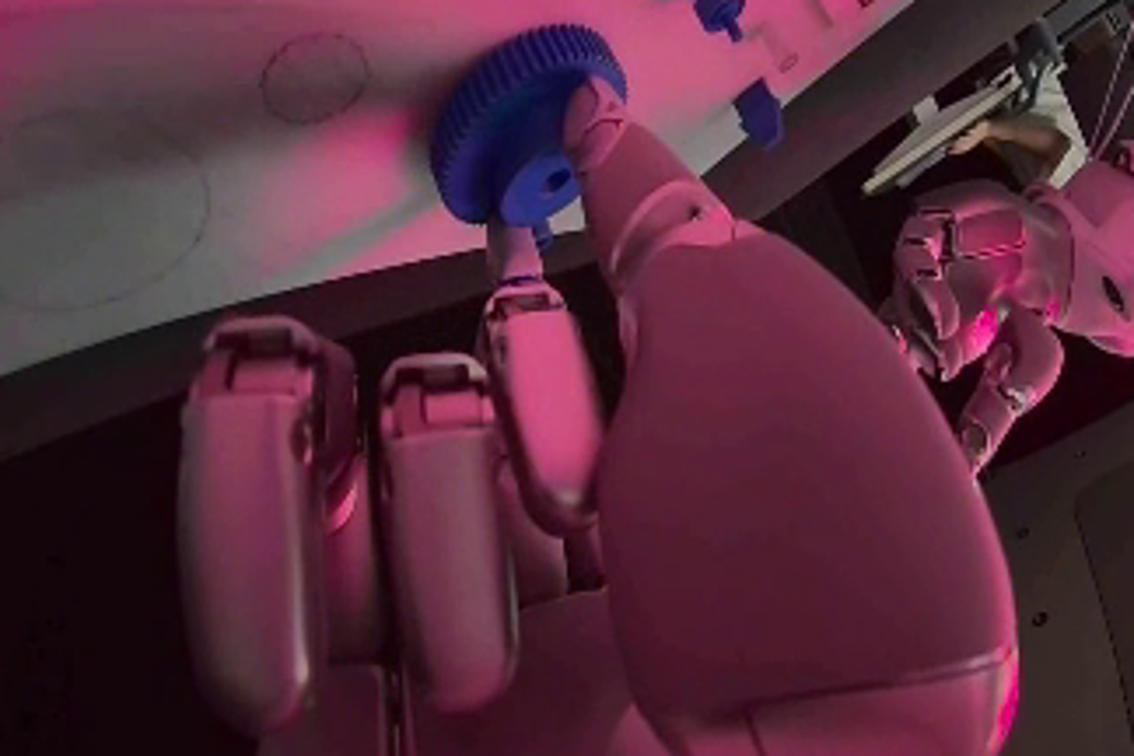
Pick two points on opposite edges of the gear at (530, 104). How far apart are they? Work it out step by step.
Physical size ≈ 5.7 cm
Opposite edges: (469, 223), (572, 24)
Size in pixels = √((572 − 469)² + (223 − 24)²) = 224 px
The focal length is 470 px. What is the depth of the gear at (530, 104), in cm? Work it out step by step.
Distance from the camera = focal length × physical size / size in pixels = 470 × 5.7 / 224 = 12.0 cm
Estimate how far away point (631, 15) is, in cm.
12.8
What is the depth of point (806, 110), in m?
0.308
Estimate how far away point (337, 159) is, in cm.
10.7
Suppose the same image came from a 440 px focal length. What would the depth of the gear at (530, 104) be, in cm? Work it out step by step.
Distance from the camera = focal length × physical size / size in pixels = 440 × 5.7 / 224 = 11.2 cm
